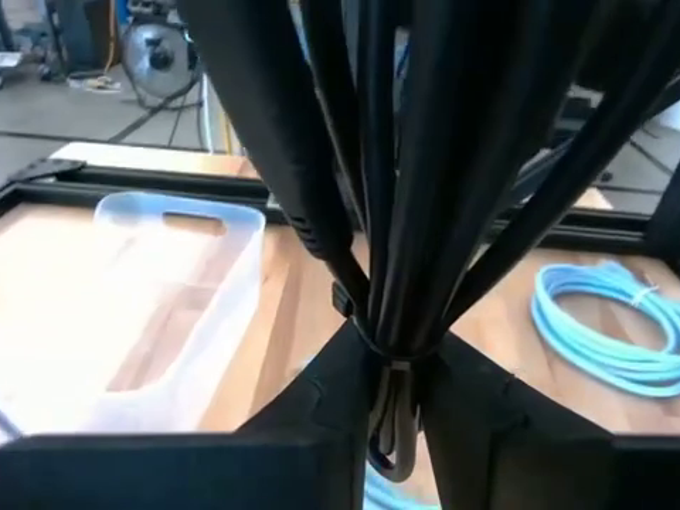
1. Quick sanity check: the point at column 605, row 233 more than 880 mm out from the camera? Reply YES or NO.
NO
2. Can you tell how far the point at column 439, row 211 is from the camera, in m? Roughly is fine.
0.06 m
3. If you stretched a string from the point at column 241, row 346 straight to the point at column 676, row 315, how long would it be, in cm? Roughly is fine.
37 cm
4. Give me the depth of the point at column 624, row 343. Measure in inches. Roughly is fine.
14 in
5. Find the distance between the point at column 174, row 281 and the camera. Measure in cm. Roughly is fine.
42 cm
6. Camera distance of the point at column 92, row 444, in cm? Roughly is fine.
4 cm
